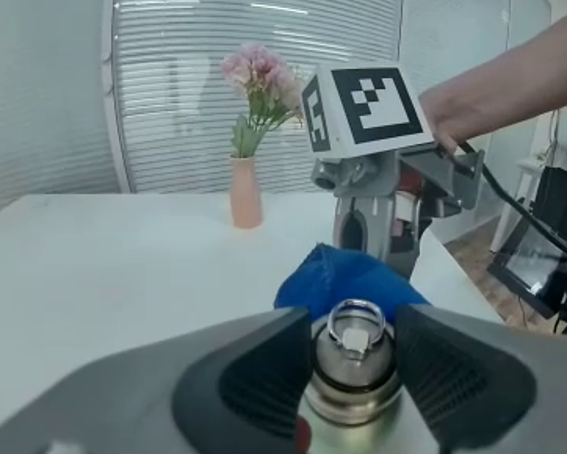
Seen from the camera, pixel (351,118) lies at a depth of 12.1 centimeters.
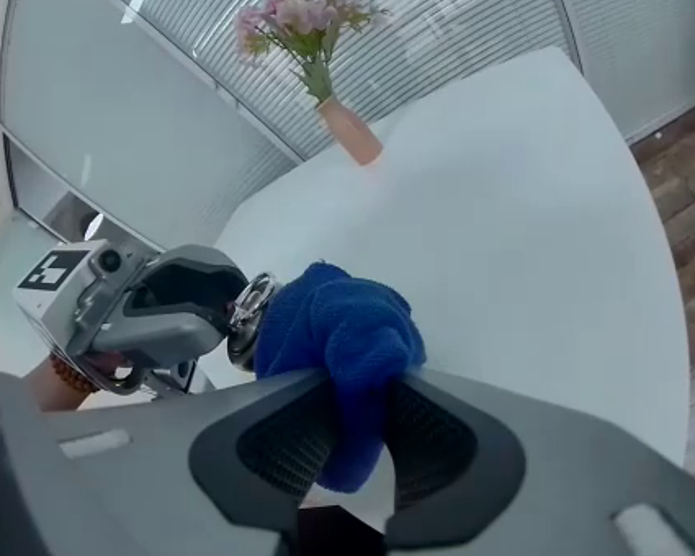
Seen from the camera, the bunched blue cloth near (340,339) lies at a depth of 10.0 centimeters.
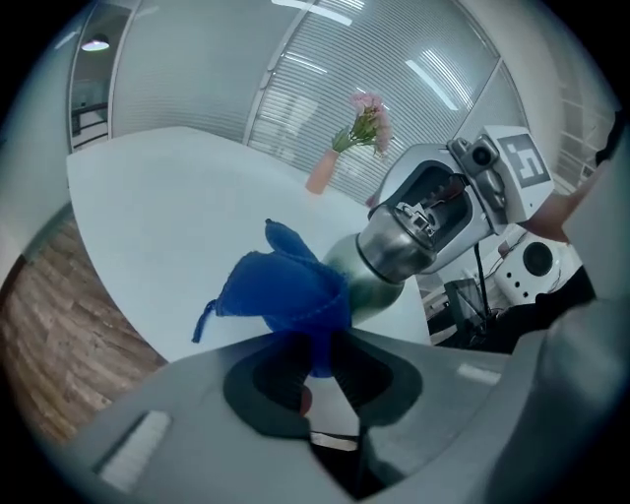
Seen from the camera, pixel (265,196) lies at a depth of 29.7 centimeters.
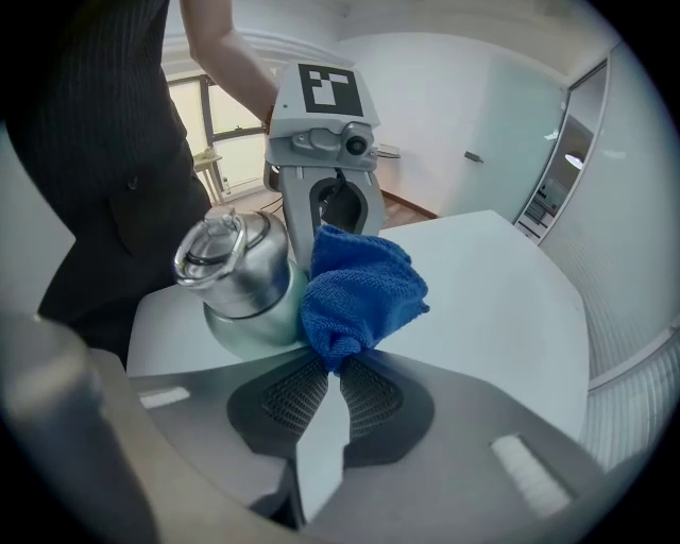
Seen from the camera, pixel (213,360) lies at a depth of 13.6 centimeters.
